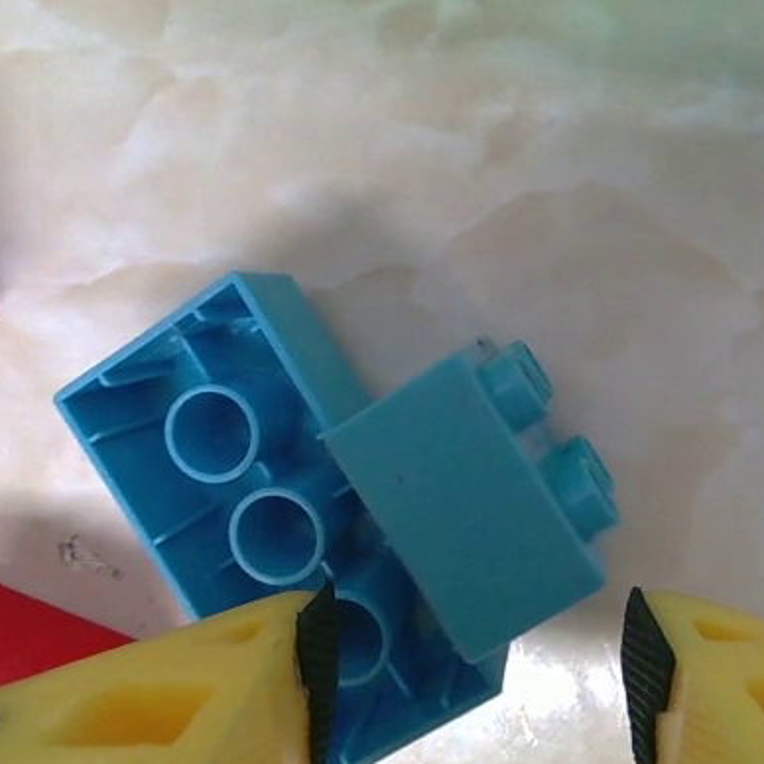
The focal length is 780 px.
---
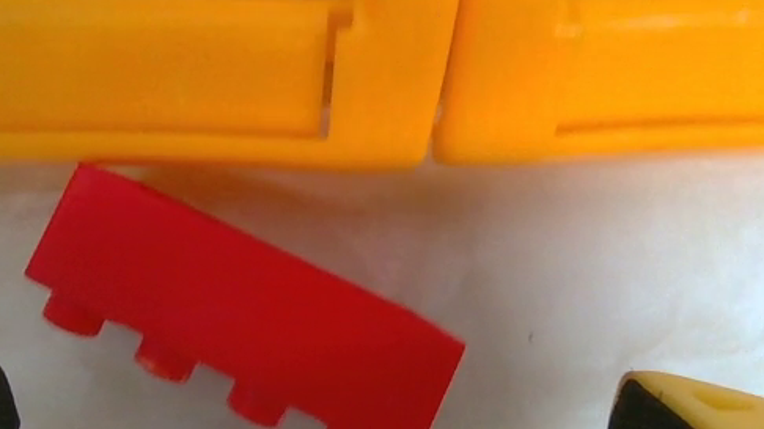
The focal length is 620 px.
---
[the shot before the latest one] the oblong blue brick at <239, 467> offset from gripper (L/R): Left by 33 millimetres
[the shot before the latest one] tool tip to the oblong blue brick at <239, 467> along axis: 20 millimetres
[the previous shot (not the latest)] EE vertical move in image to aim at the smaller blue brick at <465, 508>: Up
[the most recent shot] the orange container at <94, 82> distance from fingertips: 56 millimetres
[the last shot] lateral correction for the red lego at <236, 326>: Left
